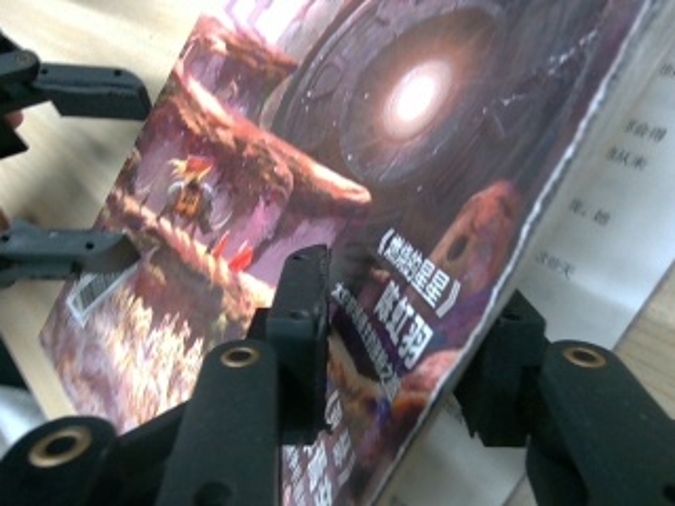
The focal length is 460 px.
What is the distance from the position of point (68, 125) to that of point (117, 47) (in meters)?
0.05

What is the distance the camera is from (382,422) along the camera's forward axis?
79 mm

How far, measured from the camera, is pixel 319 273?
0.09 meters

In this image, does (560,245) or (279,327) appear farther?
(560,245)

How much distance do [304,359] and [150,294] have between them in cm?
11.4

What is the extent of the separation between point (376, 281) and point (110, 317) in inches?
5.25

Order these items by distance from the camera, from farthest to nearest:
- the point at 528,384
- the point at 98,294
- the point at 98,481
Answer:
the point at 98,294 > the point at 528,384 > the point at 98,481

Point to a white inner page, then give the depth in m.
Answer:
(657,159), 0.099 m

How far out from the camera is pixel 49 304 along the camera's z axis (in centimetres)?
22.2

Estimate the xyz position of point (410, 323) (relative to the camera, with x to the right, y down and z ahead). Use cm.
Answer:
(1.3, 1.2, 8.0)

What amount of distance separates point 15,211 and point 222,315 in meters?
0.20

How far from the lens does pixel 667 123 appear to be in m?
0.10

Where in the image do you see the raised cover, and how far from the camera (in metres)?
(319, 159), 0.135 metres

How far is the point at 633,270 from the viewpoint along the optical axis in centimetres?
9.8

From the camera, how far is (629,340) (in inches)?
3.79

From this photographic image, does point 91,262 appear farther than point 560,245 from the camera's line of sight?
Yes

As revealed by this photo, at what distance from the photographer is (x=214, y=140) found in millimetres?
164

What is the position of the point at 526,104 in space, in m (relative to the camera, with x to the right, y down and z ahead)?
(0.031, -0.024, 0.075)

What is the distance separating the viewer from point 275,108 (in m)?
0.15
